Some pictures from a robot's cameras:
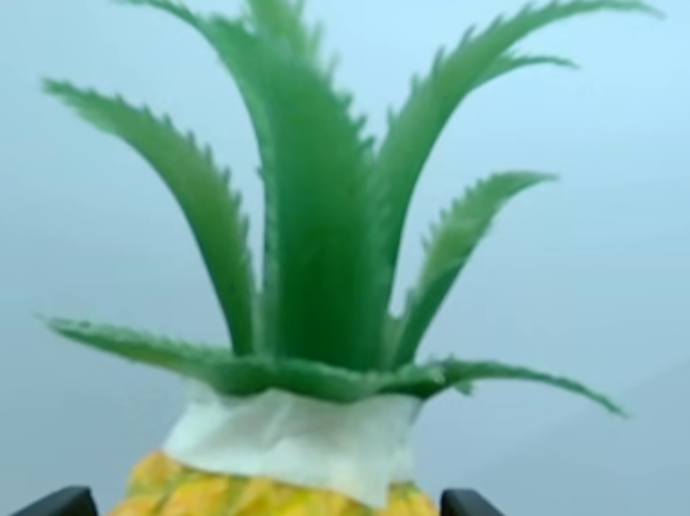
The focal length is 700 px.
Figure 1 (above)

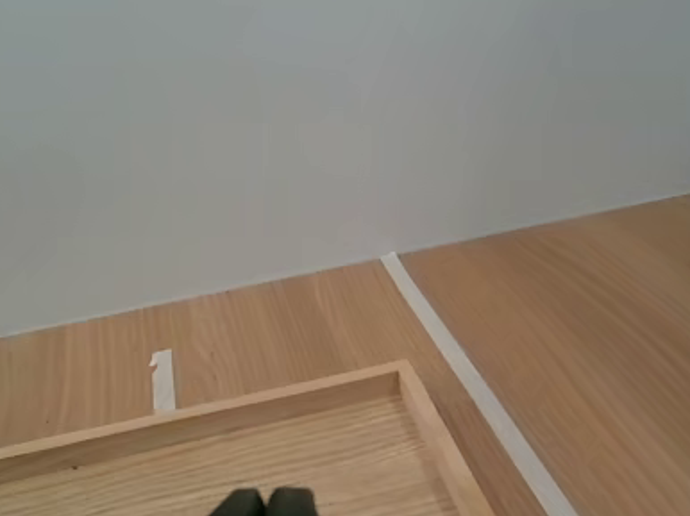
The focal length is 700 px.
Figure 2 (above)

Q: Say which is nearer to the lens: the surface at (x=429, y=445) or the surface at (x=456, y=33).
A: The surface at (x=429, y=445).
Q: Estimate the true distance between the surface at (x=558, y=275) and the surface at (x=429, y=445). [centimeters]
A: About 19.7 cm.
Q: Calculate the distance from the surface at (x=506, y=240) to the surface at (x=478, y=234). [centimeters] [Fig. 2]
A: About 2.1 cm.
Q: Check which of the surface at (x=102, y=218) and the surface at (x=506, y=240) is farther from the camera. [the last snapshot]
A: The surface at (x=506, y=240).
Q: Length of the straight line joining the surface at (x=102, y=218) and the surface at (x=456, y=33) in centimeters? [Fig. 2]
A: About 25.2 cm.
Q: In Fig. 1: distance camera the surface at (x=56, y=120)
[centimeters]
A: About 35.7 cm.
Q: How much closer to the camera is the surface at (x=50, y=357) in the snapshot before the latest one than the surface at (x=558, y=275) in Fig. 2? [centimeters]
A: 10.4 cm.
